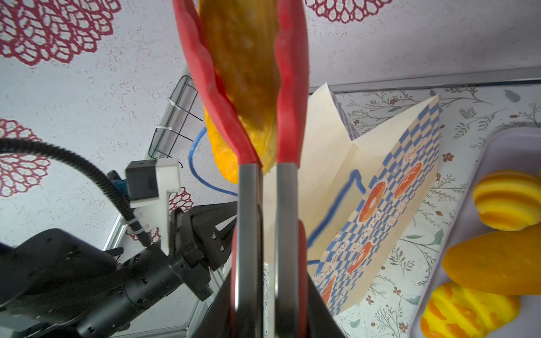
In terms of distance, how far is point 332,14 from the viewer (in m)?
0.416

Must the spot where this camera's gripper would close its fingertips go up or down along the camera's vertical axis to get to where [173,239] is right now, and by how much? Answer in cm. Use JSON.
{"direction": "down", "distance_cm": 2.7}

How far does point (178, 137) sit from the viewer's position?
0.579 m

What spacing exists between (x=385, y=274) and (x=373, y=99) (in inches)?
15.56

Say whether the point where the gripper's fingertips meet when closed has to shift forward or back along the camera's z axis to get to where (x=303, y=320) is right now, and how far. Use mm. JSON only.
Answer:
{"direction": "back", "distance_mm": 34}

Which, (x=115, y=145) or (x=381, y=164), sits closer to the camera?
(x=381, y=164)

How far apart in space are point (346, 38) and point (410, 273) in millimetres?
489

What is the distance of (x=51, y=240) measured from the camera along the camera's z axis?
0.159 metres

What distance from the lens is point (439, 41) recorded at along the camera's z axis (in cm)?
36.9

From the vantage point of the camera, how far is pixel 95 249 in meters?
0.181

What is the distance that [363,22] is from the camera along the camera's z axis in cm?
40.4

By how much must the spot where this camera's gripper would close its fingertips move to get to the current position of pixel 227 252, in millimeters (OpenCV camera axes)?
(-52, 54, 145)

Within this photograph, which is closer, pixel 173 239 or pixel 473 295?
pixel 173 239

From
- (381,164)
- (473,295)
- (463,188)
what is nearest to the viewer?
(381,164)

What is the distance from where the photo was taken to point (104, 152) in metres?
0.504

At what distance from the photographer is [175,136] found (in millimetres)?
574

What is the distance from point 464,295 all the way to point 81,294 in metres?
0.453

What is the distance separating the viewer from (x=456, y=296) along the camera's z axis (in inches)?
10.68

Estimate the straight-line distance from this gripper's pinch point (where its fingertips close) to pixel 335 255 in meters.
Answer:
0.138

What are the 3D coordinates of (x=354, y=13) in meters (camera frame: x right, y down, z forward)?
(0.179, -0.294, 0.392)

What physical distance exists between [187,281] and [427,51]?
1.873ft

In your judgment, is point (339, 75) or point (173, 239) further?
point (339, 75)

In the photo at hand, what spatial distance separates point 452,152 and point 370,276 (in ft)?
0.871

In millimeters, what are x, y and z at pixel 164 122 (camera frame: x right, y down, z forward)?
(-307, -116, 553)

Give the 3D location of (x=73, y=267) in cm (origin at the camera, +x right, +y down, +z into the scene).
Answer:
(-16.2, 8.0, 15.7)

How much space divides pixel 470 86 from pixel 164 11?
74.0 cm

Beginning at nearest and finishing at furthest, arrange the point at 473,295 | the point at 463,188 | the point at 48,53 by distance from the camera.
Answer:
the point at 473,295
the point at 463,188
the point at 48,53
